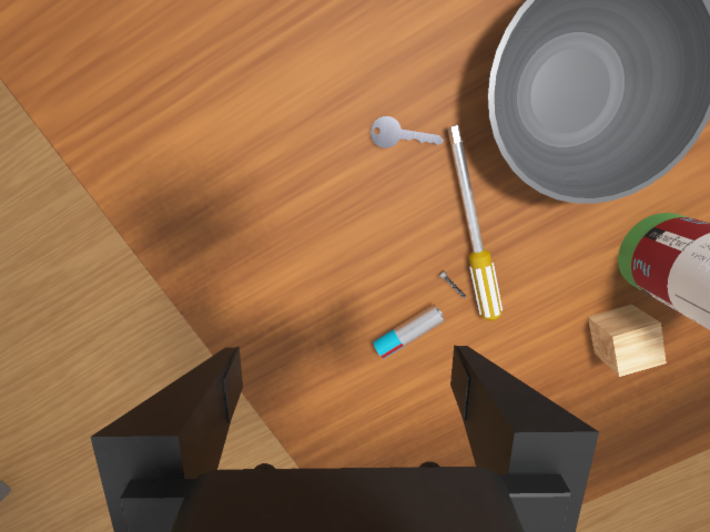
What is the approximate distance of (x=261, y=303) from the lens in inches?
12.20

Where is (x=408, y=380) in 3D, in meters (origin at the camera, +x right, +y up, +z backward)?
(0.040, -0.085, -0.331)

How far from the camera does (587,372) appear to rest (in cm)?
33.2

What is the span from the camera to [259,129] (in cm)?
27.5

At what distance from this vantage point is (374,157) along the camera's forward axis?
28.1 centimetres

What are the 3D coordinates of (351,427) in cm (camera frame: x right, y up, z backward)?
(-0.3, -12.3, -34.3)

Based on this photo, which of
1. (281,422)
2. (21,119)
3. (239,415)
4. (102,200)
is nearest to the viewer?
(102,200)

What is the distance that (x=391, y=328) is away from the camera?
1.043 ft

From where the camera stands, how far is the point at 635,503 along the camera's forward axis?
121.9 centimetres

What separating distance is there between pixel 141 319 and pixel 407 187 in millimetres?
917

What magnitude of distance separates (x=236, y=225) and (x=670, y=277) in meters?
0.26

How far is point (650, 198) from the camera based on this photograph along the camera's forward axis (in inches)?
11.53

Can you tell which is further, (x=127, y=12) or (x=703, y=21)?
(x=127, y=12)

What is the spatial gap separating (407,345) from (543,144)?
0.16 meters

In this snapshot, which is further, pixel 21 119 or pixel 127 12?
pixel 21 119

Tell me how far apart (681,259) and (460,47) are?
0.17 m

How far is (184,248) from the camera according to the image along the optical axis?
11.69 inches
